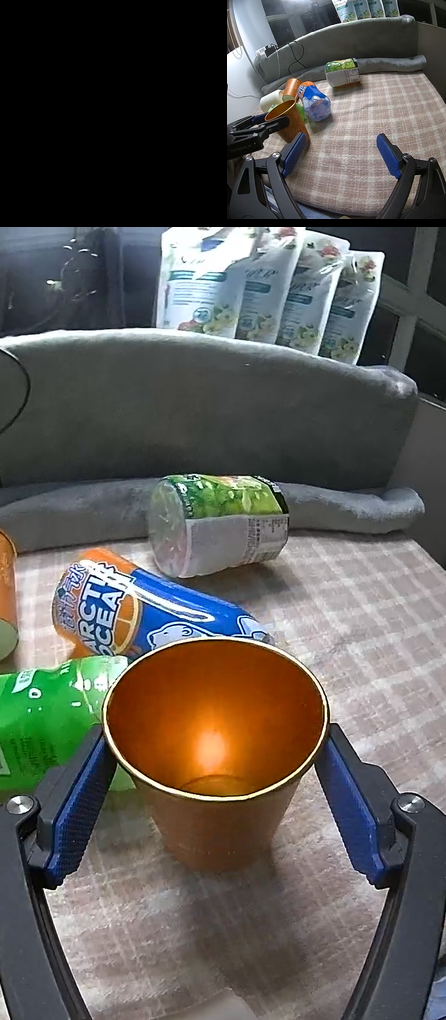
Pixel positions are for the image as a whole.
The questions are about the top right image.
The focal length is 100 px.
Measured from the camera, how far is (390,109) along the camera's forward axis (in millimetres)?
211

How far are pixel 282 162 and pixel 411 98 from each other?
0.914 ft

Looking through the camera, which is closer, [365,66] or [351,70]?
[351,70]

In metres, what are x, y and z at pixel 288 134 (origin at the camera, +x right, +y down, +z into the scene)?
(-0.085, 0.045, 0.166)

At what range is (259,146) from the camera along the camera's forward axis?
9.1cm

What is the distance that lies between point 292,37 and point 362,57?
0.999 m

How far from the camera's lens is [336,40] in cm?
31.5

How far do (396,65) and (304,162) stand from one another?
37.0 cm

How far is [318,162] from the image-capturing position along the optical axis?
17.6 cm

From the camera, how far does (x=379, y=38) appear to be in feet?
0.901

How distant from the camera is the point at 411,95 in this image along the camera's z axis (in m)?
0.213

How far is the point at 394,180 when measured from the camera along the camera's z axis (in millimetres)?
112

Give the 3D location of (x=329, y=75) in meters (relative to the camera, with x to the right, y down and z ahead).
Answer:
(-0.022, -0.096, 0.281)

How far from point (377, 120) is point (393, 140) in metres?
0.058

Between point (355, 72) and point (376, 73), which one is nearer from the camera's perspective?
point (355, 72)

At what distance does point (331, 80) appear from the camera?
290mm

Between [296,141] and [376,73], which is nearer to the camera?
[296,141]

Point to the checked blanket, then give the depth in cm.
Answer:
(373, 118), 21.0 cm
